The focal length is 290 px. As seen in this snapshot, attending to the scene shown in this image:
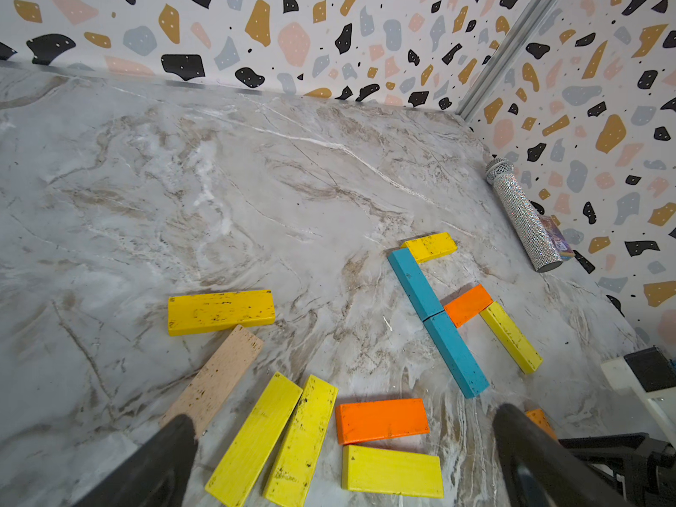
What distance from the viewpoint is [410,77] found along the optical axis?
0.629 m

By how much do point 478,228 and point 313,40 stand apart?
1.320 feet

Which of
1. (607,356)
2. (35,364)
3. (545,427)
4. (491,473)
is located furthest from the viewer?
(607,356)

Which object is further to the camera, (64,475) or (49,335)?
(49,335)

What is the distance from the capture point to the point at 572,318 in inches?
18.32

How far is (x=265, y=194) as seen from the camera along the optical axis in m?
0.362

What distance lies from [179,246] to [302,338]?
15.1cm

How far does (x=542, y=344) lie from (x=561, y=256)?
0.202 meters

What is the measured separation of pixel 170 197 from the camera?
311 mm

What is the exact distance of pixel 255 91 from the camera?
48.7 centimetres

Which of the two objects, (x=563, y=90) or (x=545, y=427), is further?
(x=563, y=90)

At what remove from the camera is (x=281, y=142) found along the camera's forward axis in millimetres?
426

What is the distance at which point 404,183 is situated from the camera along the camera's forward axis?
1.601ft

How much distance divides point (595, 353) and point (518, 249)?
0.183 metres

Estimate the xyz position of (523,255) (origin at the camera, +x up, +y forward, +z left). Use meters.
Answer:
(-0.005, 0.508, -0.325)

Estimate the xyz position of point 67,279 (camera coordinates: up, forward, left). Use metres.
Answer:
(-0.021, 0.237, 0.227)

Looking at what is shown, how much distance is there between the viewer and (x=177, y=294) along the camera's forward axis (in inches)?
10.39
